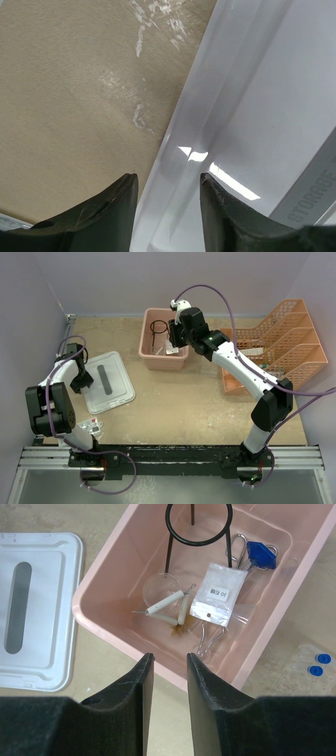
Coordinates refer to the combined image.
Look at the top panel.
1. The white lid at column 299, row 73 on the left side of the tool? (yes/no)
No
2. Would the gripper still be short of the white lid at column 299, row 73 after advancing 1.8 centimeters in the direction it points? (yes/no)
Yes
